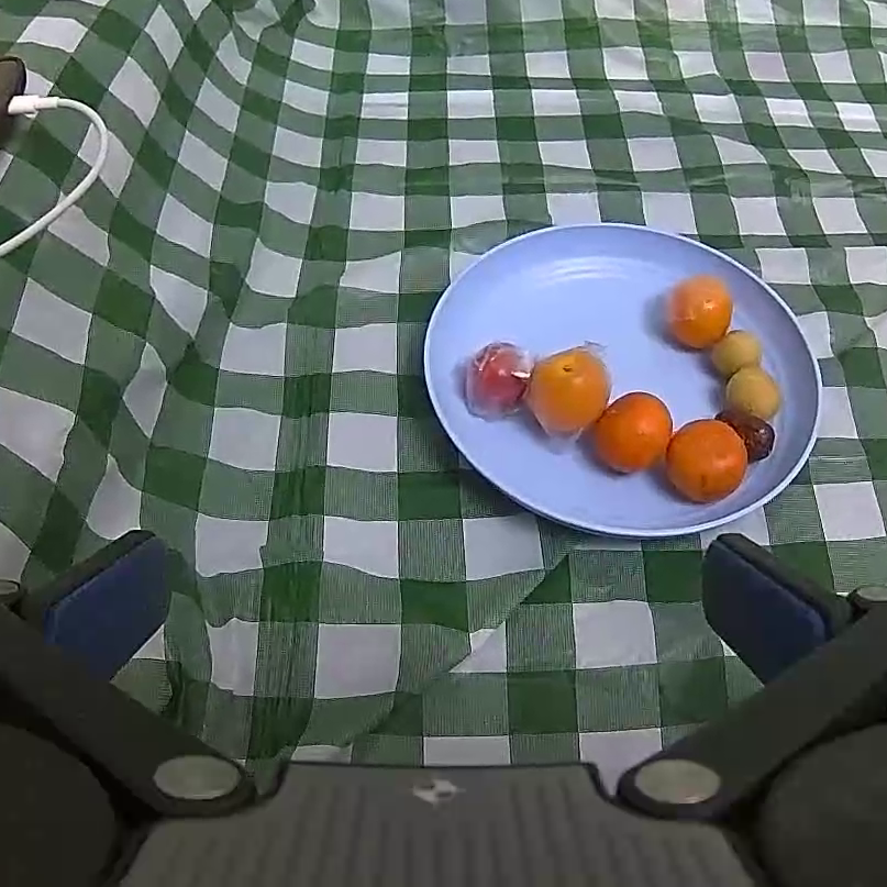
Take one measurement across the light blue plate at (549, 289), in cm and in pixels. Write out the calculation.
Real size ≈ 20.0 cm
Edges: (428, 332), (817, 429)
Size in pixels = sqrt((817 - 428)^2 + (429 - 332)^2) = 401 px
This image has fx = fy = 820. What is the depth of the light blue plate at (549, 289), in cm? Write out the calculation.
Distance = focal length * real size / size in pixels = 820 * 20.0 / 401 = 40.9 cm
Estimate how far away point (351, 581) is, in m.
0.328
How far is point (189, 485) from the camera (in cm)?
35.3
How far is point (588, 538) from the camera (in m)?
0.354
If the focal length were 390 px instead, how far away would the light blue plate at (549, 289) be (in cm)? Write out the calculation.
Distance = focal length * real size / size in pixels = 390 * 20.0 / 401 = 19.5 cm
